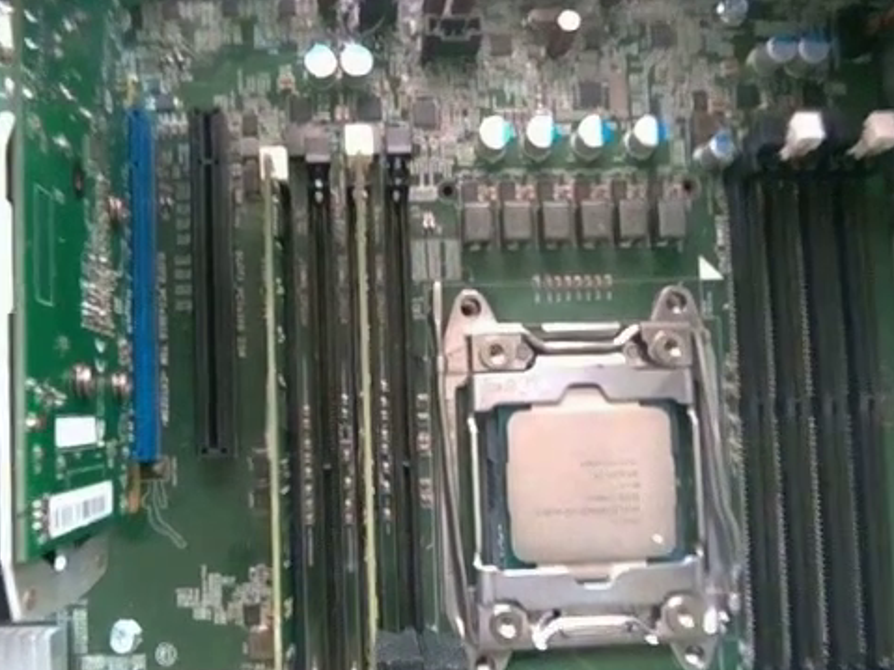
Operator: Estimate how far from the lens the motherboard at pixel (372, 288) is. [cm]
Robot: 19.5 centimetres.
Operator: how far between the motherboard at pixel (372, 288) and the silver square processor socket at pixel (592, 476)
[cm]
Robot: 7.5 centimetres.
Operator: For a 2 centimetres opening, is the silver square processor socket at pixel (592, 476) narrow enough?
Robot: No.
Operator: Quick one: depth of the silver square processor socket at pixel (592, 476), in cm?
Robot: 19.0 centimetres.
